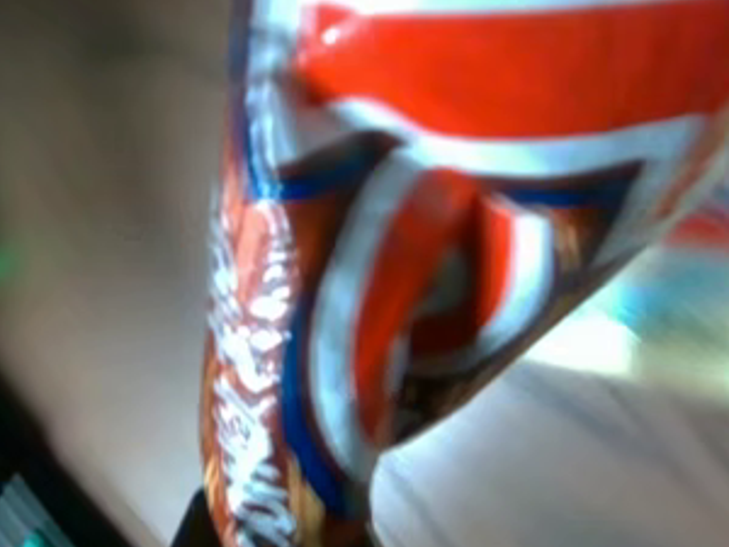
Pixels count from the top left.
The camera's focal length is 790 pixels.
the surface at (210,239) z distance from camera - 25 cm
the surface at (691,506) z distance from camera - 21 cm
the surface at (52,402) z distance from camera - 32 cm
the surface at (533,516) z distance from camera - 23 cm
the surface at (642,385) z distance from camera - 20 cm
the surface at (52,305) z distance from camera - 30 cm
measured distance the surface at (642,385) to the surface at (533,516) - 5 cm
est. distance the surface at (691,506) to the surface at (210,239) - 15 cm
